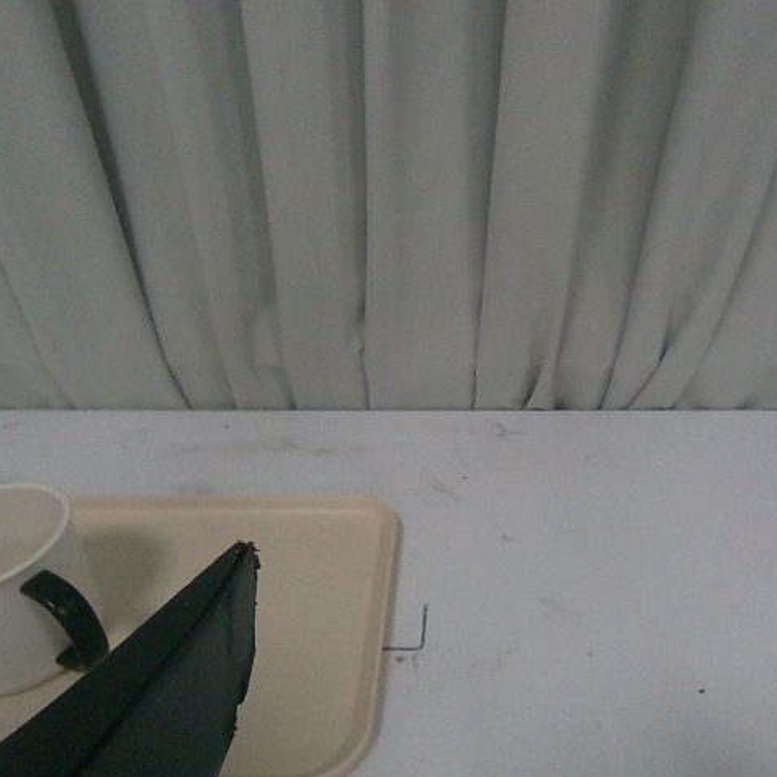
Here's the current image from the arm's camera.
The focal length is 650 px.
### Range to the mug near column 8, row 592? Use m. Just the number.
0.333

### How far above or below the gripper's pointing line is the mug near column 8, row 592 in the wrist camera image? Use m. Just the number. Use signs: + is up.
-0.183

### Do I correct left or right to get aligned with the mug near column 8, row 592?
left

